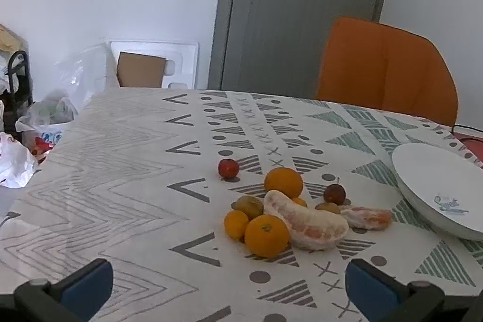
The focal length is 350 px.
What's the camera's distance to the small red fruit at 228,166?
(A) 208mm
(B) 111mm
(C) 389mm
(D) 727mm
(C) 389mm
Would a ruler show the orange at 267,237 as wider than 22mm?
(A) Yes
(B) No
(A) Yes
